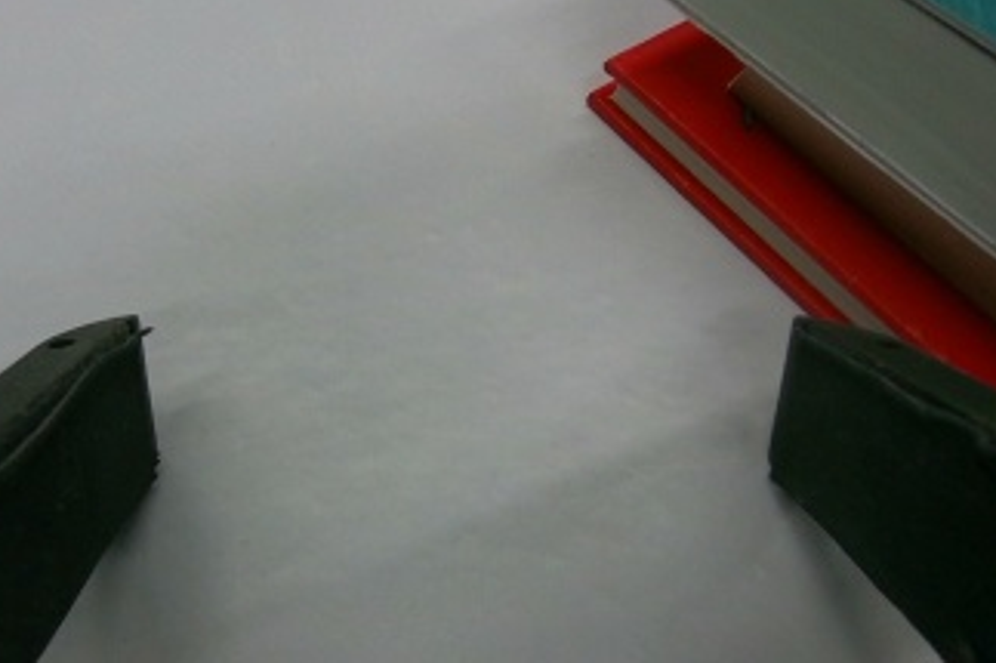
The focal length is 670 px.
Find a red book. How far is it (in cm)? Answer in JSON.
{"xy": [821, 248], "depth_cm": 10.4}
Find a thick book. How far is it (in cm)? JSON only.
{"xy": [957, 124], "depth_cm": 8.0}
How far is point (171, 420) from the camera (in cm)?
10.1
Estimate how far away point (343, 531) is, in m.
0.094
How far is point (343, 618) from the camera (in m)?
0.089
